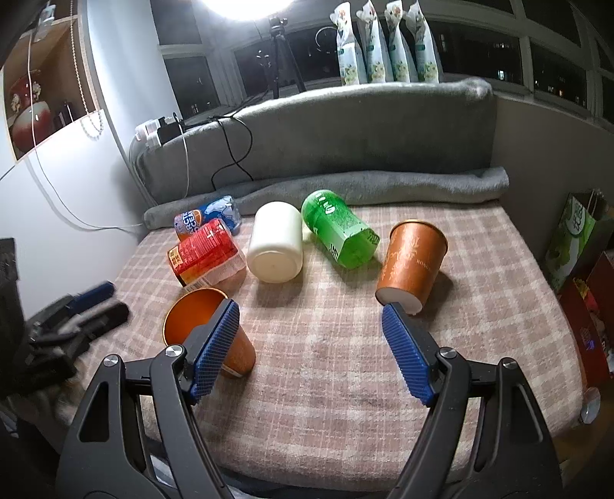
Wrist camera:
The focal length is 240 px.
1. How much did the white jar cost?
Can't tell from the photo.
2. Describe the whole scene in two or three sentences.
Several containers, including orange-brown cups, a white jar and a red can-like container, lie or stand on a checked cloth surface with a grey padded back. Two dark gripper fingers with blue pads reach in from the bottom, and part of another similar gripper shows at the left. Behind are dark windows, a bright lamp and four upright pouches on a ledge.
3. Answer this for the image: the spot at pixel (346, 190) closer to the camera than the spot at pixel (329, 401)?
No
4. From the spot at pixel (346, 190), how far is the paper cup at (413, 267)? Tell me briefly.
I'd say 22.3 cm.
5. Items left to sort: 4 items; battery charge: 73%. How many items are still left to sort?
There are 4 items left to sort.
6. Please tell me the depth of the paper cup at (413, 267) as seen from the camera. Tell me briefly.
The depth is 21.1 cm.
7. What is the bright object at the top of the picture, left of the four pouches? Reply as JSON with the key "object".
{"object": "lamp"}
